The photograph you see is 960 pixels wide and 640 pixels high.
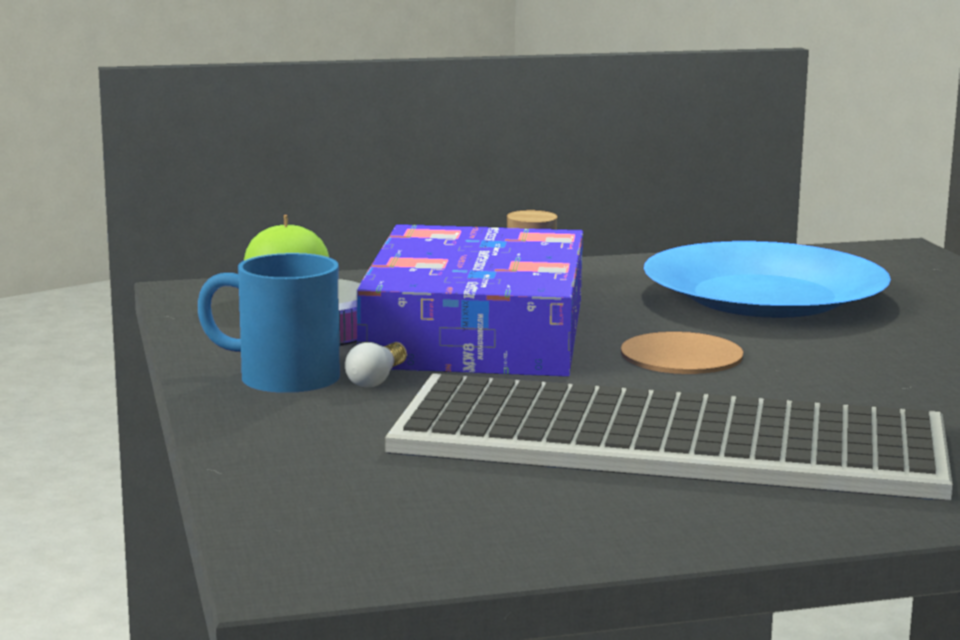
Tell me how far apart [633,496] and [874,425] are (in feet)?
0.630

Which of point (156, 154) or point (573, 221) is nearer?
point (156, 154)

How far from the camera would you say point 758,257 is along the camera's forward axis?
157.0 centimetres

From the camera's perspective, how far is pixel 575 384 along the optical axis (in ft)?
3.981

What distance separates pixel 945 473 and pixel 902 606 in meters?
2.004

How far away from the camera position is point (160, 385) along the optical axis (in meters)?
1.258

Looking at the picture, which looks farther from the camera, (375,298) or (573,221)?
(573,221)

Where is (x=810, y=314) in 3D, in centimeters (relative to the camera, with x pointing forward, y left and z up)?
(143.7, -27.6, 0.5)

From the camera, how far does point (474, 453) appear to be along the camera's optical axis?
3.654ft

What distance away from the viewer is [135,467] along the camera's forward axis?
74.65 inches

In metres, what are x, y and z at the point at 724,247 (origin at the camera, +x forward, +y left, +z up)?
(1.578, -0.224, 0.066)

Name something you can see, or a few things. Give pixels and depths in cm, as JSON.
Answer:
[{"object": "mug", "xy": [282, 321], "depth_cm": 122.7}, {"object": "box", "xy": [475, 299], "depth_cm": 127.2}]

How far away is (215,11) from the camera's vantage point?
4.957 m

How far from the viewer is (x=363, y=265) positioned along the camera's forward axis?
1.896 meters

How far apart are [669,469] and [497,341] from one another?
23.2cm

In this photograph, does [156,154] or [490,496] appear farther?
[156,154]

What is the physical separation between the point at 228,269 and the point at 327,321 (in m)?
0.639

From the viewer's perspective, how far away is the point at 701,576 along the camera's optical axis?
957mm
